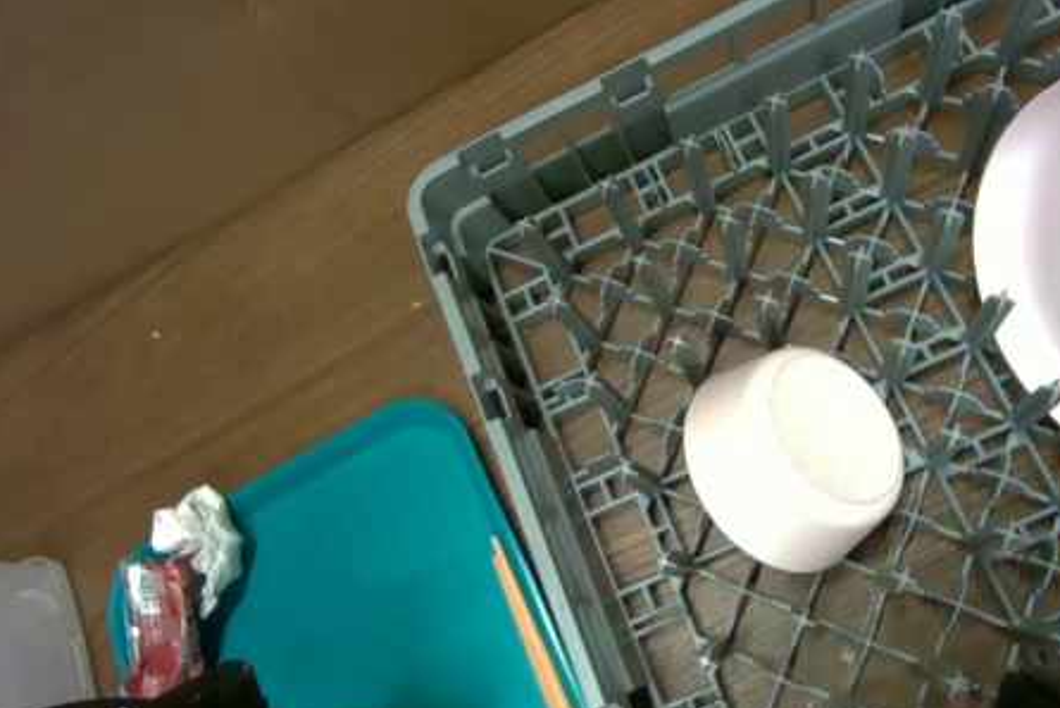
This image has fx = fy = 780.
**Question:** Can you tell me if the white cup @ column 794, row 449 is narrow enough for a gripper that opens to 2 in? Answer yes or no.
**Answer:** no

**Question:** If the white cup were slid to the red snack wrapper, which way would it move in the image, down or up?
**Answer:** down

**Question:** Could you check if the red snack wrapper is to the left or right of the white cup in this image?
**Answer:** left

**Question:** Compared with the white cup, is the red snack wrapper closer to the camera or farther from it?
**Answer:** farther

